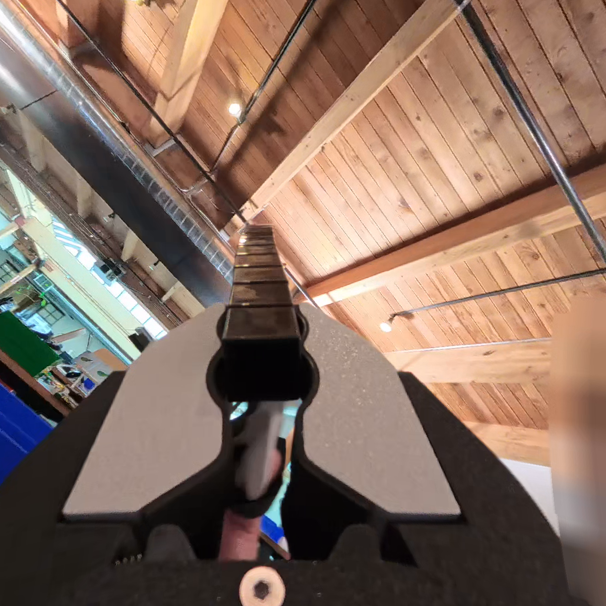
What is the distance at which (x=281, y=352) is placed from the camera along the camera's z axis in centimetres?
9.5

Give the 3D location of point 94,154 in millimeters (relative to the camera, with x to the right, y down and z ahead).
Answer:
(-2396, -1681, 4148)

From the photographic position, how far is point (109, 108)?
3.904 metres

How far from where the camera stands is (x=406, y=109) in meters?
2.728

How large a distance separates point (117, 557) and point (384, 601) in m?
0.040

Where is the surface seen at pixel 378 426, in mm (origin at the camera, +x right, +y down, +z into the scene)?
(16, 27, 78)

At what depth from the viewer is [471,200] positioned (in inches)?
113.80

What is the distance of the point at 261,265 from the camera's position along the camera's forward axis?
5.66 inches

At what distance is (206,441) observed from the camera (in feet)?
0.232

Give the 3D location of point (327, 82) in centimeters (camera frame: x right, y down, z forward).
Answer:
(15.6, -161.6, 292.0)

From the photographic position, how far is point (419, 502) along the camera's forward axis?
0.207 ft

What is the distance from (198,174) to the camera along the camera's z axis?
4433 mm

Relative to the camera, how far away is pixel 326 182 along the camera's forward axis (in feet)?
11.610
